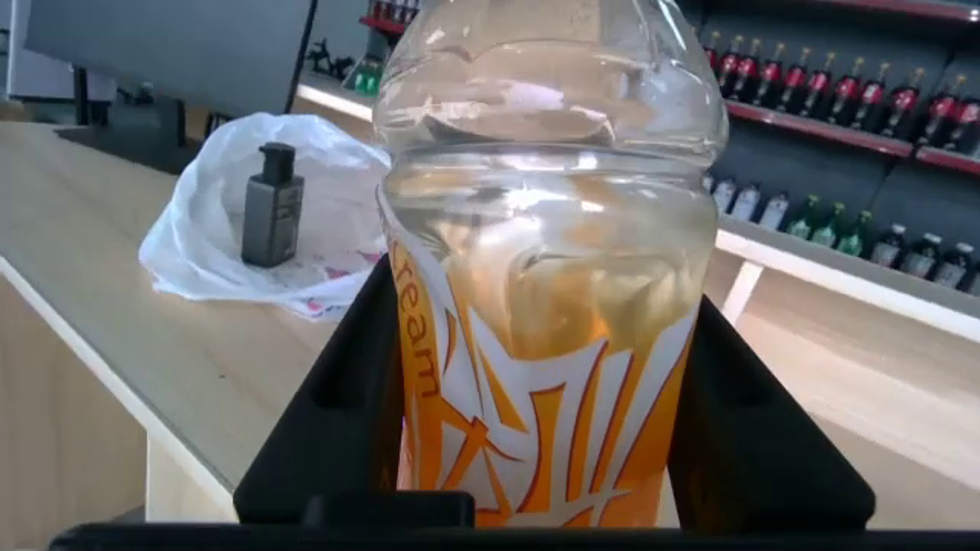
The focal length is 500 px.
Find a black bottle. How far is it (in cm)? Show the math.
Location: (273, 196)
Endpoints: (266, 267), (280, 144)
Size in the image = sqrt((280 - 266)^2 + (267 - 144)^2) = 124 px
True size ≈ 14.8 cm
Depth = focal length * true size / size in the image = 500 * 14.8 / 124 = 59.7 cm
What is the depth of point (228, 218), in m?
0.617
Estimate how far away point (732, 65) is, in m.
1.813
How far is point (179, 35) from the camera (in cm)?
87.7
